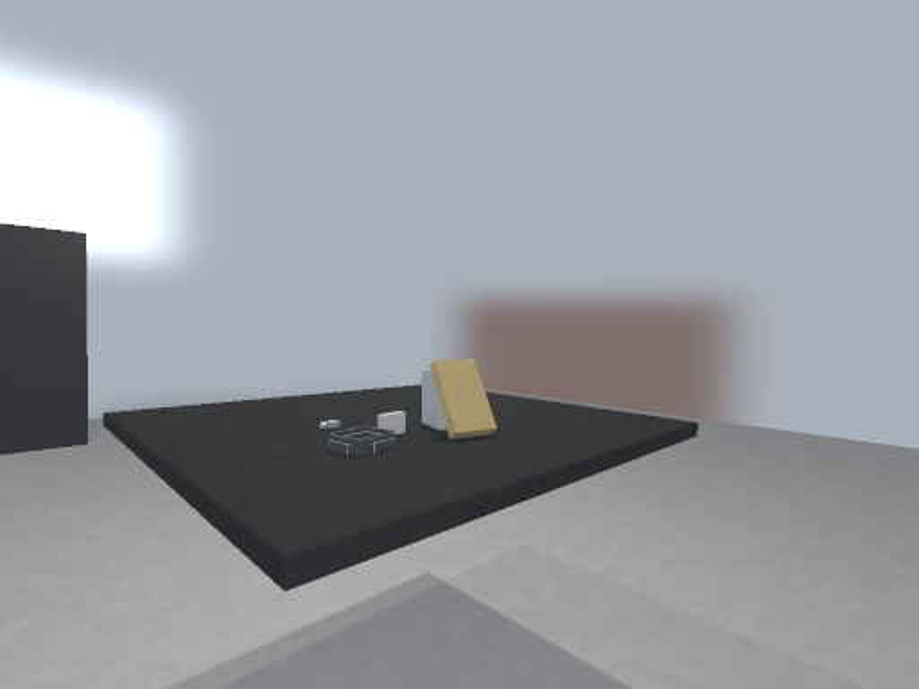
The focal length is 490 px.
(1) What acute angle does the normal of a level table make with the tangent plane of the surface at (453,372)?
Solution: 35°
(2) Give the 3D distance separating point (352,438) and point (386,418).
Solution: 119 millimeters
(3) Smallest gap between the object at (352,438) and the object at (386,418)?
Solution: 25 millimeters
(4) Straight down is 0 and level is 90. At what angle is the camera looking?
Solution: 88°
